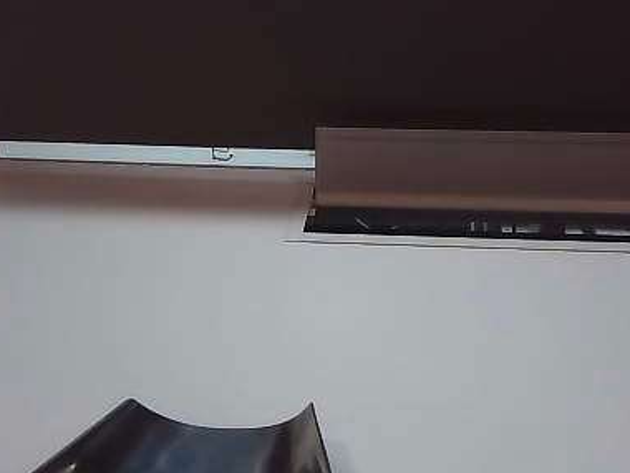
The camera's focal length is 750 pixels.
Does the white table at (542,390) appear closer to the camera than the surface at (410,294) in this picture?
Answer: yes
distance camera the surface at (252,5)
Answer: 0.588 metres
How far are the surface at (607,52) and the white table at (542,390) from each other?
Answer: 0.302 metres
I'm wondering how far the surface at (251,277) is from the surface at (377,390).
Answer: 0.147 metres
